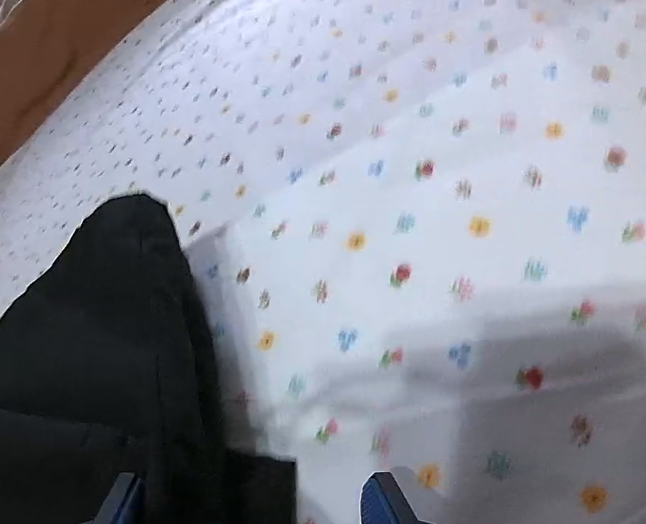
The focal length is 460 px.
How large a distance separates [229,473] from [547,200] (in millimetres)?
131

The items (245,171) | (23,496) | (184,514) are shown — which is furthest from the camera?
(245,171)

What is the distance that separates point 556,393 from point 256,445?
92 millimetres

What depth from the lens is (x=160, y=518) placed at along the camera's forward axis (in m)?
0.11

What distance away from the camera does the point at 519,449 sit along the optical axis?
0.326ft

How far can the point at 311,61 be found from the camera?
239 millimetres

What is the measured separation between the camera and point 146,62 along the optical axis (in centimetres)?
40.6

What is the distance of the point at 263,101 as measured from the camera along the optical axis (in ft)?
0.79

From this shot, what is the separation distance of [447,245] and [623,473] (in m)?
0.08

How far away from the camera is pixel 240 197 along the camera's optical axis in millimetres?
207

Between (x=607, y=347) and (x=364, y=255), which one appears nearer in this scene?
(x=607, y=347)

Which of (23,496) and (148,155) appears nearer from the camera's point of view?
(23,496)

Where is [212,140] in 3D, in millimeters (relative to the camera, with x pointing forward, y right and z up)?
(250, -59, 71)

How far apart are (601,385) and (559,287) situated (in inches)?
1.16

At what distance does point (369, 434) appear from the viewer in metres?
0.12

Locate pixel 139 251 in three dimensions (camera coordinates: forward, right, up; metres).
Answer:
(0.183, -0.076, 0.006)

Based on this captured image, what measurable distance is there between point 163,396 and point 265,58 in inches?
8.56

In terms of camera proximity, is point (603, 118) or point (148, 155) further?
point (148, 155)

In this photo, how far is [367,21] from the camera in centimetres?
23.3

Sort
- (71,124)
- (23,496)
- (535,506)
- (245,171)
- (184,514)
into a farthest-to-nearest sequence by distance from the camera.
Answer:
(71,124) > (245,171) > (23,496) > (184,514) > (535,506)

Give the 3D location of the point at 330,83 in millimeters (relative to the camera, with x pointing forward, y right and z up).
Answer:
(218, 6, 90)

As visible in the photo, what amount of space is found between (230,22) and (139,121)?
11.1 centimetres

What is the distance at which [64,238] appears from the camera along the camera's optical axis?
1.011ft
